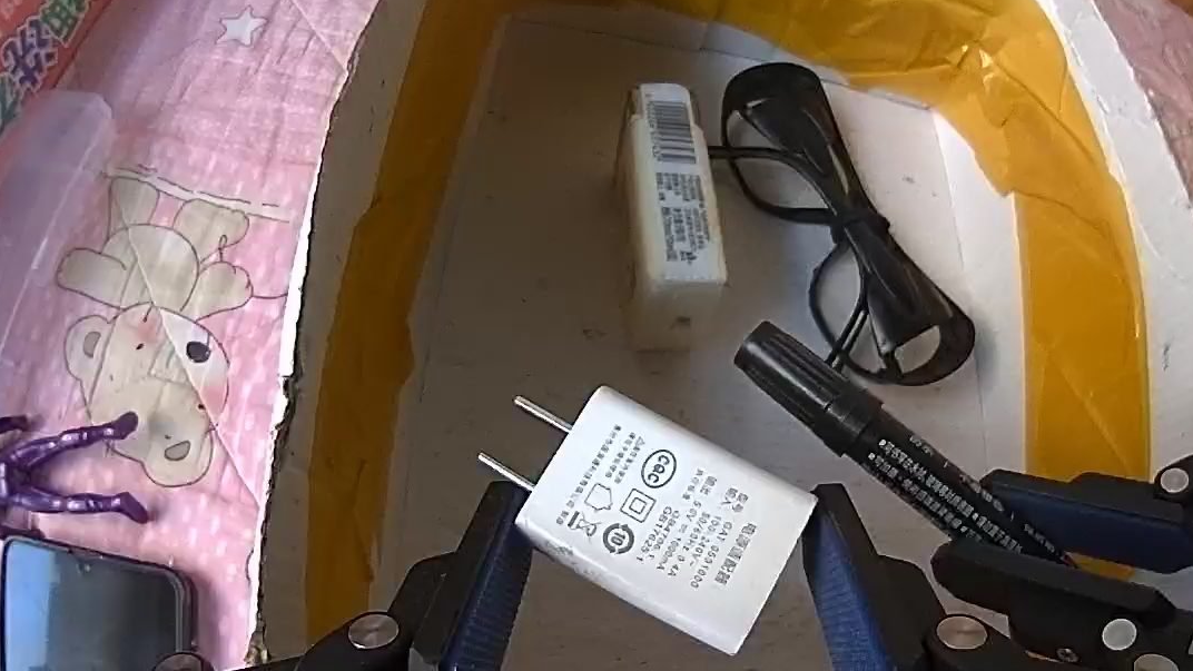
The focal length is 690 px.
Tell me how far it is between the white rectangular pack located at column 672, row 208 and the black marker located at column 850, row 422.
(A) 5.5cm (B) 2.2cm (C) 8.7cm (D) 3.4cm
C
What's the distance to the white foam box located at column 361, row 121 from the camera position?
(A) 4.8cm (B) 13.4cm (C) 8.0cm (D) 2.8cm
B
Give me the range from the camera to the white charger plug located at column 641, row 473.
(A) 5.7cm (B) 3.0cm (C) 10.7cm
C
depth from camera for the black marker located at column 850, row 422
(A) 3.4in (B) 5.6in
B
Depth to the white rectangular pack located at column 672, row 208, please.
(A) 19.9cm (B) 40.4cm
A
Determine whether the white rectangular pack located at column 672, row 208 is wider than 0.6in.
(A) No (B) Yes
B
